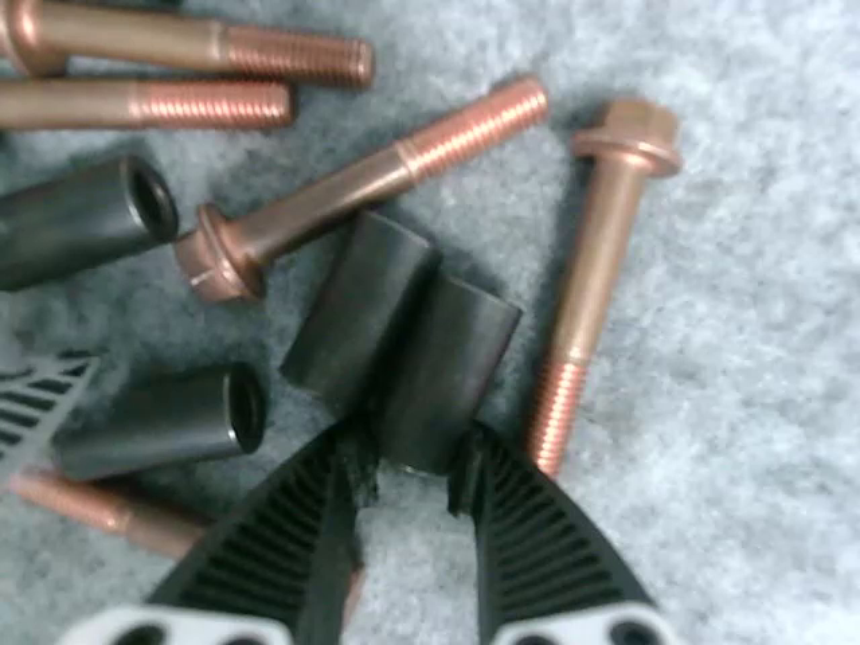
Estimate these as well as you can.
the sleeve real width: 1.8 centimetres
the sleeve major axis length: 3.8 centimetres
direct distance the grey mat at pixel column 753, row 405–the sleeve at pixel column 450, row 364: 6.6 centimetres
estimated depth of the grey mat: 12.8 centimetres
